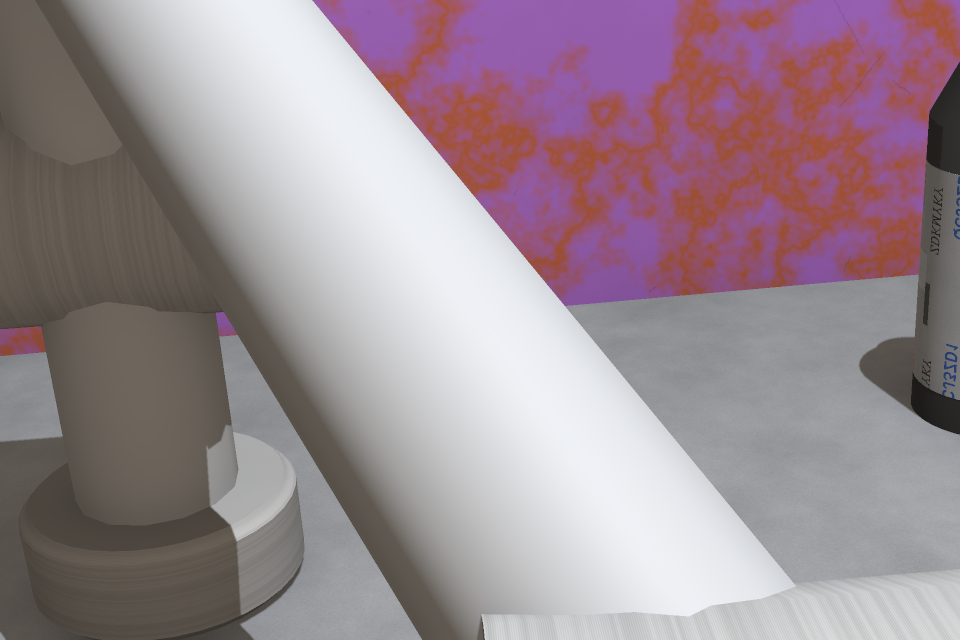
From where the picture was taken, the spot at pixel (731,638) is about 18.4cm away.
Seen from the camera, the spot at pixel (638,549) lies at a depth of 19.7cm.
Looking through the camera, the spot at pixel (422,540) is about 21.3cm away.
Between the spot at pixel (687,99) and the spot at pixel (118,242), the greater distance from the camera belongs to the spot at pixel (687,99).
